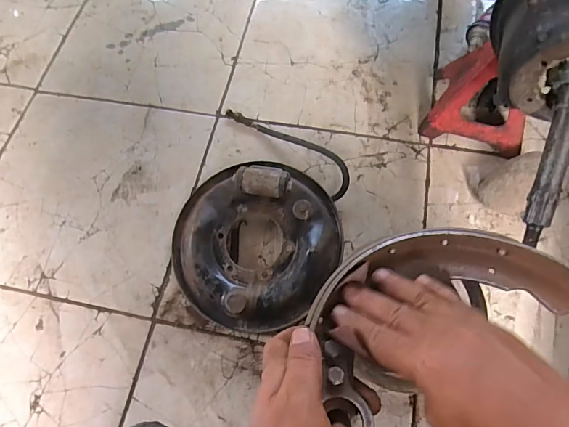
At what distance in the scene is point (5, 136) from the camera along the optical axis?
0.781m

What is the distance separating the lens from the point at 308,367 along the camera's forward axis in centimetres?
26.1

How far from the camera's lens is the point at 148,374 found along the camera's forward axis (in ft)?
2.012

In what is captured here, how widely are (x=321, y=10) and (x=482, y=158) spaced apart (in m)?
0.456

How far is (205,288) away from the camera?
0.640 meters

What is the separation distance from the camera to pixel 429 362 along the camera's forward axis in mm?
245

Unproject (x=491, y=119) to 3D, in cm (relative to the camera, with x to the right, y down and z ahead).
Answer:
(37.7, -17.2, 76.9)

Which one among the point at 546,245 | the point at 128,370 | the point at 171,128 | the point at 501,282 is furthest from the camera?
the point at 171,128

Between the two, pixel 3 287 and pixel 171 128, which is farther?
pixel 171 128

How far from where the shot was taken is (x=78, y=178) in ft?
2.453

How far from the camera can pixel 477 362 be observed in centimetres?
23.6

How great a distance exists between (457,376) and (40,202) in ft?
2.450

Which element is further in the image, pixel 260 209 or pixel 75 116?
pixel 75 116

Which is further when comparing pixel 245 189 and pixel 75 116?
pixel 75 116

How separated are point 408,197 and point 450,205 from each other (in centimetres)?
7.0

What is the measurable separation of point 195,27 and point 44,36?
0.337 m

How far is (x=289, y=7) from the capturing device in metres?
0.895

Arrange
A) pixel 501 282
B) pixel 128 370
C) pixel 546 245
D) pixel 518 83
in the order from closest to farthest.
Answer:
pixel 501 282, pixel 518 83, pixel 128 370, pixel 546 245

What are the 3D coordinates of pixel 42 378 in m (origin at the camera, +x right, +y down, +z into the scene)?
(-0.374, 0.255, 0.610)

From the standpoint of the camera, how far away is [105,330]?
0.640 m

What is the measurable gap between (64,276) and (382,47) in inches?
29.58

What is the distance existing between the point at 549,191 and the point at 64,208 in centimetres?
73.8

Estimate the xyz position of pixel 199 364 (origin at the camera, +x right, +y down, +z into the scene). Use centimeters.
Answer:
(-13.1, 23.1, 61.9)
